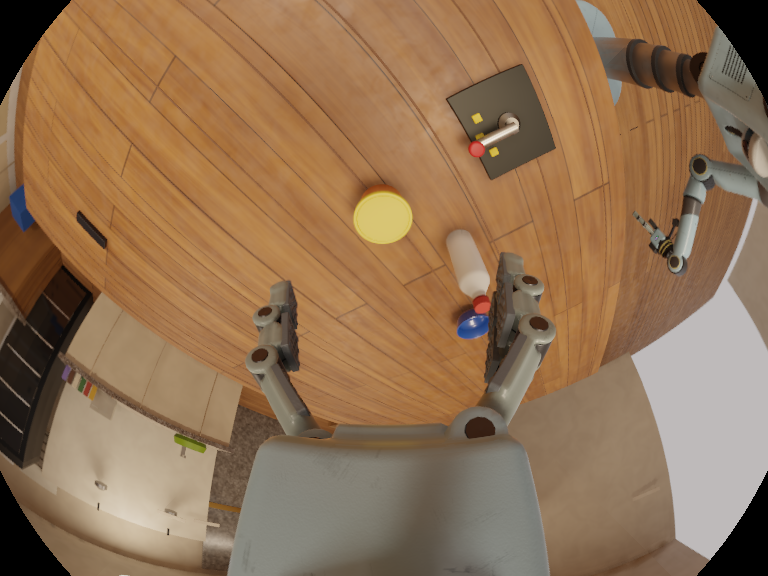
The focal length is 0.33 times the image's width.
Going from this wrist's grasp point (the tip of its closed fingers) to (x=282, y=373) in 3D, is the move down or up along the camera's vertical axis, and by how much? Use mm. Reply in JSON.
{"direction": "down", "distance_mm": 32}

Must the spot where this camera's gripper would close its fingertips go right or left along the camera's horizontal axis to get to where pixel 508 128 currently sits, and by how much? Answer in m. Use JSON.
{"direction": "right", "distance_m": 0.197}

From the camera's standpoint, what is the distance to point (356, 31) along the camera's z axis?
25.3 cm

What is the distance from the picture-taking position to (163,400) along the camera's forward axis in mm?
2002

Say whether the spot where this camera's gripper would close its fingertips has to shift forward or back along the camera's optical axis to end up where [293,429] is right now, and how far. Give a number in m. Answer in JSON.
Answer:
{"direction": "back", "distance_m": 0.074}

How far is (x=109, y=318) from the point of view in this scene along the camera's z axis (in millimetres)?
1731

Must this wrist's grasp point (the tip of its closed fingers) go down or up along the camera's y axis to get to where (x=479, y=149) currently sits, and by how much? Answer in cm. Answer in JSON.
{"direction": "up", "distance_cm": 22.3}

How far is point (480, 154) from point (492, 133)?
0.146 ft

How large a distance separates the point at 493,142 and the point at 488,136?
13mm

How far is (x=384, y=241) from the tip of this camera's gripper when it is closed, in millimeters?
337

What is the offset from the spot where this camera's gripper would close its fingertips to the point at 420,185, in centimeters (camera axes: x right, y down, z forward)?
(6.5, -19.7, 31.5)

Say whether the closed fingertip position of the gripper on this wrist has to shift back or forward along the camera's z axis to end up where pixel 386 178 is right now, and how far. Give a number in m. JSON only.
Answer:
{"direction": "forward", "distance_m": 0.306}

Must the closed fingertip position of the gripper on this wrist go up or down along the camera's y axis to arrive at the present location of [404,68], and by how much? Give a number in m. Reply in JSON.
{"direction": "up", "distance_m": 0.352}

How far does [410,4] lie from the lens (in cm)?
21.7

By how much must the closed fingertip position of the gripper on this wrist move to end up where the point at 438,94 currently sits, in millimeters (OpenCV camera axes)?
(85, -322, 188)

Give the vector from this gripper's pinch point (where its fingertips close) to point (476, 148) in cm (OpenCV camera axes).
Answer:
(14.3, -22.4, 20.4)

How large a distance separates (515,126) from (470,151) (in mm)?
94

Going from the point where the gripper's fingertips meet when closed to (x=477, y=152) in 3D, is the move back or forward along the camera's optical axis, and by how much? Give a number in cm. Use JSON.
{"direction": "forward", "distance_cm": 20.9}

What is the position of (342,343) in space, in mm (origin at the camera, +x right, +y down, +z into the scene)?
(-142, 190, 854)

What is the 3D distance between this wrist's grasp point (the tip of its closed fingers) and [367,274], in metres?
0.485
